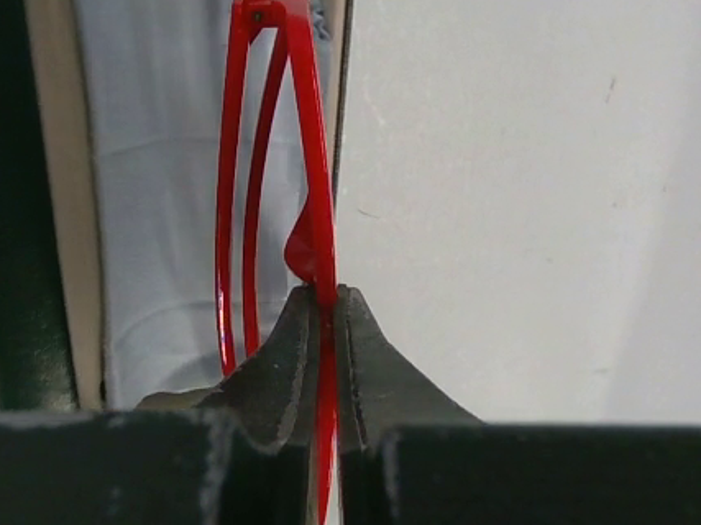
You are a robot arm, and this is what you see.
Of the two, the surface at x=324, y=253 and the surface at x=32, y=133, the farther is the surface at x=324, y=253.
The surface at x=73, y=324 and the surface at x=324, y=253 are 4.9 cm apart.
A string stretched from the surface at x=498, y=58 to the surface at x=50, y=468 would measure 18.7 cm.
